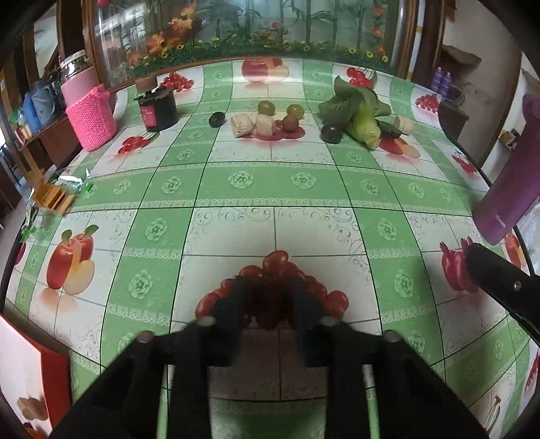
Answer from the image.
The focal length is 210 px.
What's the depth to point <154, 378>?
Roughly 0.050 m from the viewpoint.

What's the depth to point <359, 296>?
Roughly 0.123 m from the viewpoint.

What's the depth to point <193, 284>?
Roughly 0.127 m from the viewpoint.

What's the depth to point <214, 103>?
Roughly 0.310 m from the viewpoint.

